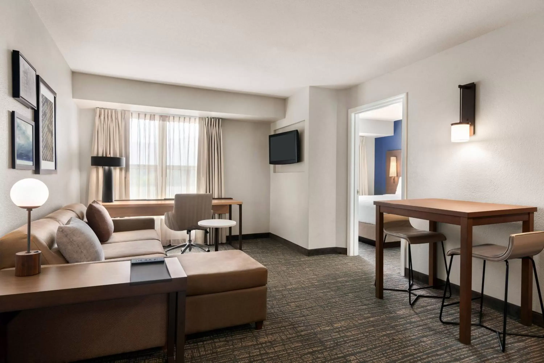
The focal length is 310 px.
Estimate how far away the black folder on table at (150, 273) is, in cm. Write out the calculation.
Edge pixels: (130, 274), (169, 271)
True span ~ 21.0 cm
Span in the image = sqrt((169 - 130)**2 + (274 - 271)**2) = 39 px
Depth = focal length * true span / span in the image = 310 * 21.0 / 39 = 166.9 cm
